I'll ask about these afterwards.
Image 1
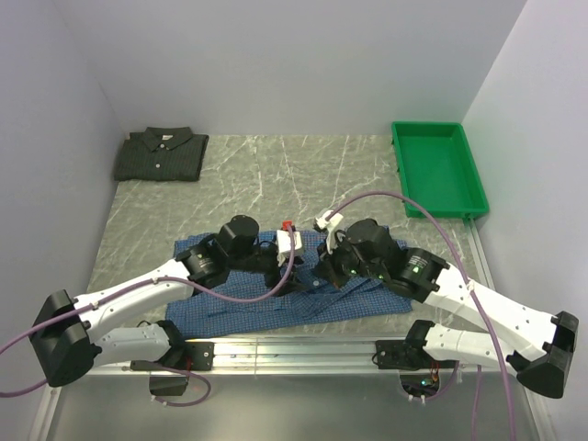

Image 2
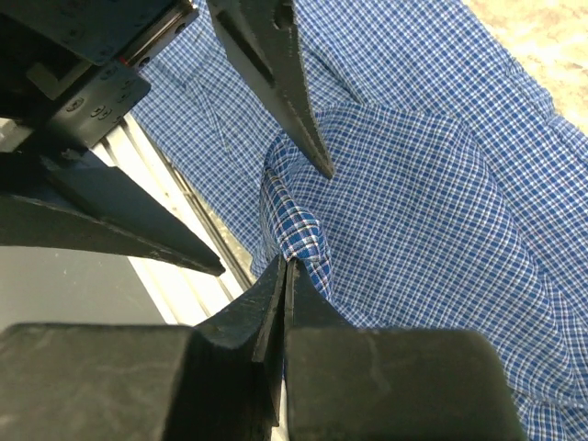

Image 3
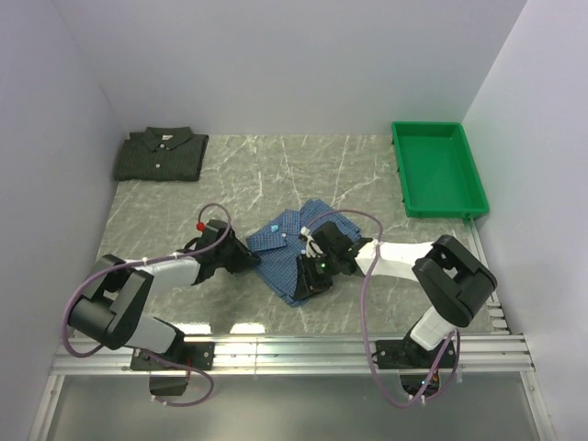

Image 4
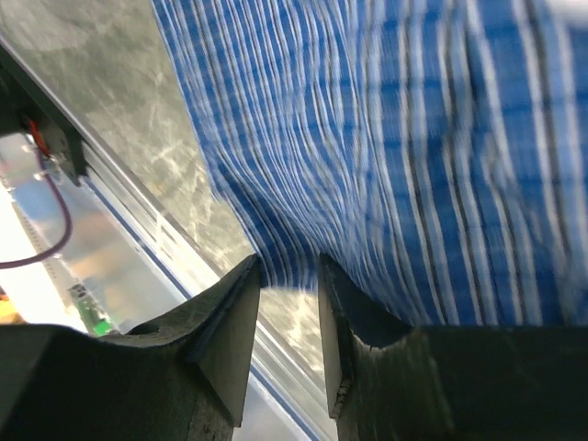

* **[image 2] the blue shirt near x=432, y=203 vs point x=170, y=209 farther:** point x=170, y=209
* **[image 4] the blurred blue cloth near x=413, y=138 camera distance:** 3.7 inches
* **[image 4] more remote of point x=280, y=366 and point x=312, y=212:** point x=280, y=366
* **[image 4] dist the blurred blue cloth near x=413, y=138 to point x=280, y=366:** 7.9 inches
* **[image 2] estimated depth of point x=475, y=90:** 11.1 inches
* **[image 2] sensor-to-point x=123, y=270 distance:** 14.9 inches
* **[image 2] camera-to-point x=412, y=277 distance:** 11.8 inches
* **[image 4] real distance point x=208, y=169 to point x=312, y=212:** 2.2 inches
